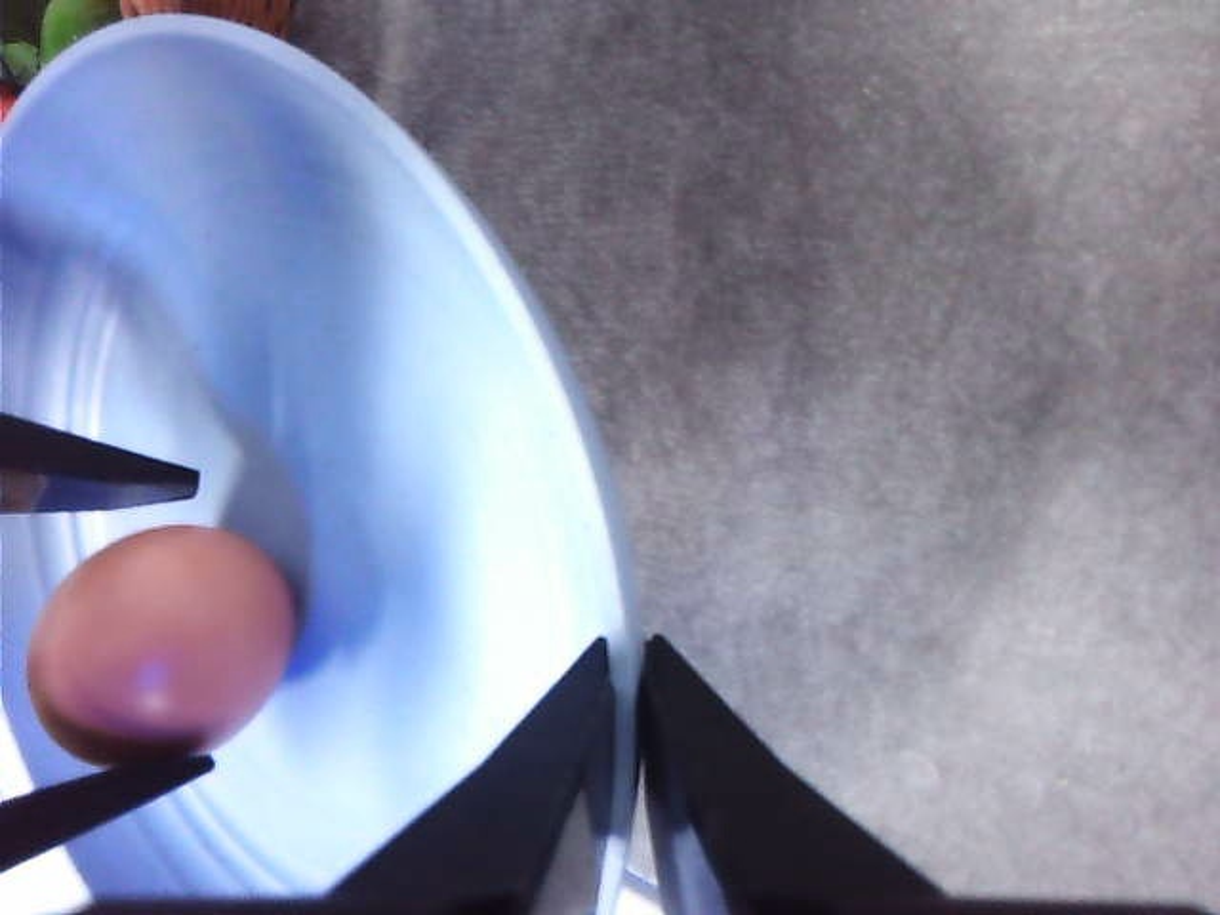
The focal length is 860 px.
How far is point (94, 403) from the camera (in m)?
0.20
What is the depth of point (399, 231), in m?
0.14
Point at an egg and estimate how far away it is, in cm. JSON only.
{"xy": [162, 639], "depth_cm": 16.4}
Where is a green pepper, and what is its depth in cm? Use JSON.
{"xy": [61, 29], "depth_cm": 26.8}
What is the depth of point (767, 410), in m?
0.20
